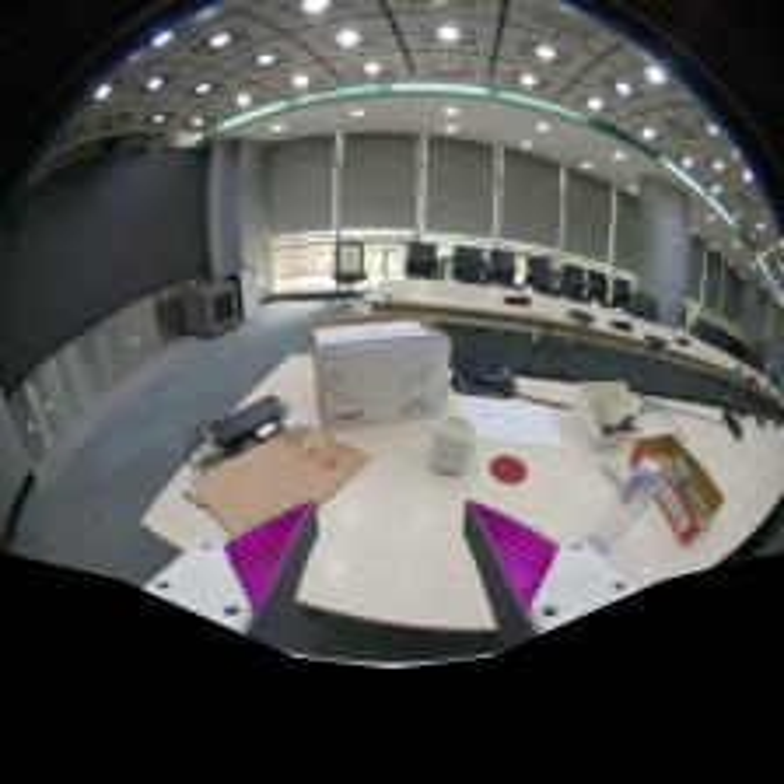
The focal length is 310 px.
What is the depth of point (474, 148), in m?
3.937
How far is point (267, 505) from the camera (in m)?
0.525
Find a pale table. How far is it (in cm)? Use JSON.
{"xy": [386, 526], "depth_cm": 51.1}
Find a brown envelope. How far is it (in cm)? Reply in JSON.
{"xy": [274, 477], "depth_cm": 59.4}
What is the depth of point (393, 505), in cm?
55.4
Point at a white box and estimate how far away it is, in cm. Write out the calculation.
Position in the image: (379, 369)
Endpoints: (315, 380), (444, 367)
Span in pixels = √((444 − 315)² + (380 − 367)²) = 130 px
Physical span ≈ 30.5 cm
Distance = focal length × physical span ÷ span in pixels = 310 × 30.5 ÷ 130 = 72.7 cm
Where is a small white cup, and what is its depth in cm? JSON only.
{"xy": [453, 446], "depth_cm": 58.9}
